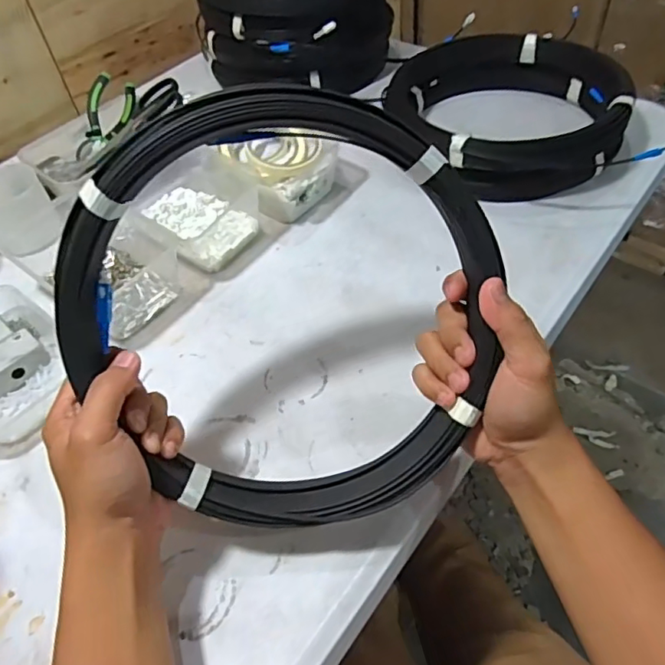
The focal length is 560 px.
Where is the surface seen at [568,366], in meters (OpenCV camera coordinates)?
(0.579, 0.084, 1.365)

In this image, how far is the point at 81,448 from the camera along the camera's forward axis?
1.057ft

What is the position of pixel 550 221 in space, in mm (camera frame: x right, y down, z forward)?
(243, -123, 620)

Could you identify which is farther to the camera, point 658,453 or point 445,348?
point 658,453

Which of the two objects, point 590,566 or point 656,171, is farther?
point 656,171

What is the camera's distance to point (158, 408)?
1.268ft

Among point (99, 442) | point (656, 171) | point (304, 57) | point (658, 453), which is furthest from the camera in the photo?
point (658, 453)

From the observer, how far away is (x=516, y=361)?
1.096 feet

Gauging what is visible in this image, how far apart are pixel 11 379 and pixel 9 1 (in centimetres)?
62.4

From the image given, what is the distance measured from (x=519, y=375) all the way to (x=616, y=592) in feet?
0.464

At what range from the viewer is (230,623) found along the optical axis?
1.249ft

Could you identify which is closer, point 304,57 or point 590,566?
point 590,566

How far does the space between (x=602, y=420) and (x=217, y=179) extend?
3.365 feet

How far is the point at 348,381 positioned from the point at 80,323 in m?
0.237

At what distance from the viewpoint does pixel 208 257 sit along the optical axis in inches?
23.74

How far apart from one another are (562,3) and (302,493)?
1313mm

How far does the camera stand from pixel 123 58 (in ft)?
3.190

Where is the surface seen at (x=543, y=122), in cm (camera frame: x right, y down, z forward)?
(27.9, -27.7, 73.6)

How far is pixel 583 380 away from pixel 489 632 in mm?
822

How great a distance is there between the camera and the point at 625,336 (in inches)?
53.94

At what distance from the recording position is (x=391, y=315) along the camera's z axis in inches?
21.45

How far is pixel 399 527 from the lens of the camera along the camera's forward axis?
1.338ft

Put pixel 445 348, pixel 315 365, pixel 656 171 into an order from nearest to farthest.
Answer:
pixel 445 348 < pixel 315 365 < pixel 656 171
